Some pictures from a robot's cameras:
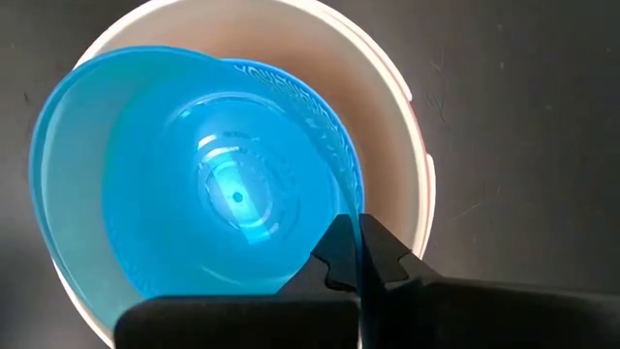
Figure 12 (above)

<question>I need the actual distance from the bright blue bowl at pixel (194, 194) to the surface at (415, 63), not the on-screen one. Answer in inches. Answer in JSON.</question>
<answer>{"answer_in": 6}</answer>
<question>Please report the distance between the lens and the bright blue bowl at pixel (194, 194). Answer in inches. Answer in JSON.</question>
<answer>{"answer_in": 6}</answer>
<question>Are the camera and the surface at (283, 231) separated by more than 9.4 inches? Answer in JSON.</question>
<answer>{"answer": false}</answer>
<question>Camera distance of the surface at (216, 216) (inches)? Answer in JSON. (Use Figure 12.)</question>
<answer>{"answer_in": 6}</answer>
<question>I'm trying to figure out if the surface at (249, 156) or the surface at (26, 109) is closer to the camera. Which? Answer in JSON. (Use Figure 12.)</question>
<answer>{"answer": "surface at (249, 156)"}</answer>
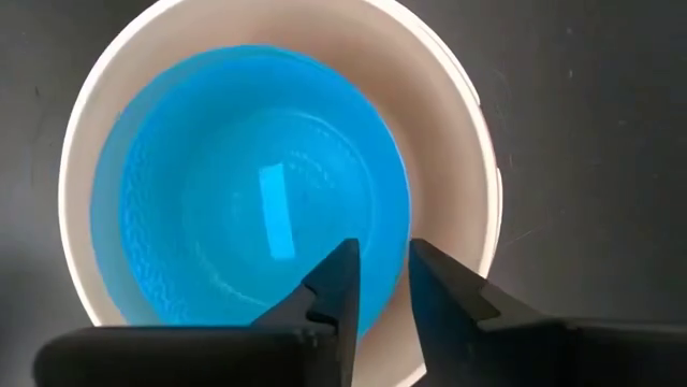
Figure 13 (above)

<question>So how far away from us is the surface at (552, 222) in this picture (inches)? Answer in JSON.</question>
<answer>{"answer_in": 7}</answer>
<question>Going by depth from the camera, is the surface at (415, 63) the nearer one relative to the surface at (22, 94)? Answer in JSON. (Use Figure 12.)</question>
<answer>{"answer": true}</answer>
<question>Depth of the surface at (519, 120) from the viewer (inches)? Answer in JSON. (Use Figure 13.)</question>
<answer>{"answer_in": 7}</answer>
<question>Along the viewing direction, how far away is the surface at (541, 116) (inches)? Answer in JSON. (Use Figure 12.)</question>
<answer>{"answer_in": 7}</answer>
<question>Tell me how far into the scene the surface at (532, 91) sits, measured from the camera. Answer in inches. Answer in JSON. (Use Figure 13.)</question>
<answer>{"answer_in": 7}</answer>
